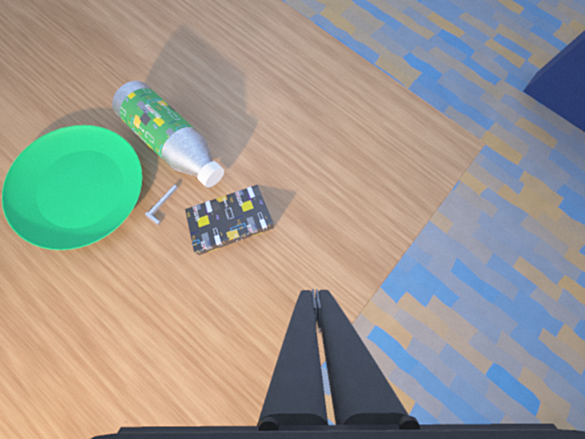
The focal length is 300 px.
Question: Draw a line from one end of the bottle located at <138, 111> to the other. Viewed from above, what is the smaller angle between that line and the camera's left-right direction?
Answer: 43 deg.

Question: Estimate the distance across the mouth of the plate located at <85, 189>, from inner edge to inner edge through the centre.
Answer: 0.161 m.

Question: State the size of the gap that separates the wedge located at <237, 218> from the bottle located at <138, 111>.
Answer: 0.018 m.

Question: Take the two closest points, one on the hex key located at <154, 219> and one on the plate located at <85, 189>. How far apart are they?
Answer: 0.015 m.

